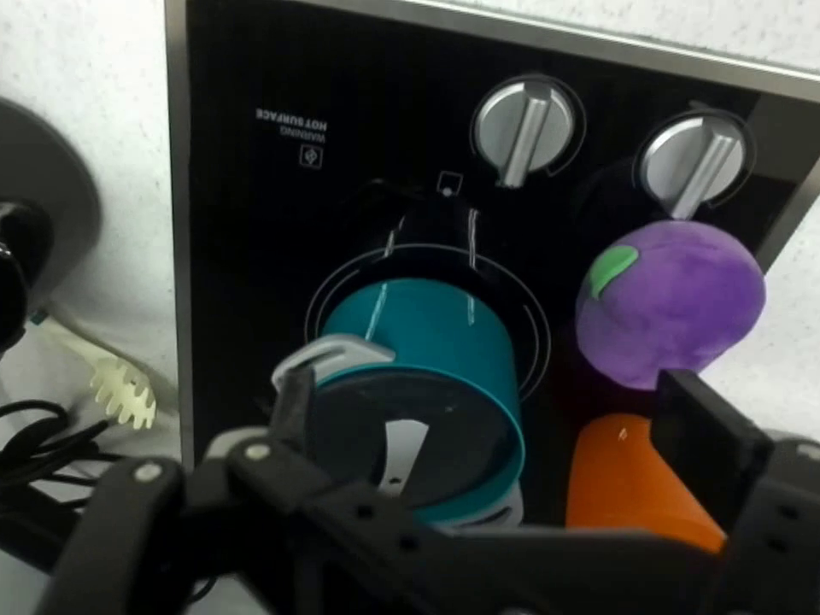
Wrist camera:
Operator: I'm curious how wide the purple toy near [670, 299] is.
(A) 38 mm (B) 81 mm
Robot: B
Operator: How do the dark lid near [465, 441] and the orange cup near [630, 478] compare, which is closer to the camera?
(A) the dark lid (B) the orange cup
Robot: A
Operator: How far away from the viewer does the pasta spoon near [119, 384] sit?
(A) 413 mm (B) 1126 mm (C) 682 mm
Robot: A
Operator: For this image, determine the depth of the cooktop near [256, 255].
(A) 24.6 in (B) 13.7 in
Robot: B
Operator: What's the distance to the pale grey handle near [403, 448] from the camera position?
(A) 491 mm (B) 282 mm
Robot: B
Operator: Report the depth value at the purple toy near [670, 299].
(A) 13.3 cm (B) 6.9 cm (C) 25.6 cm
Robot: C
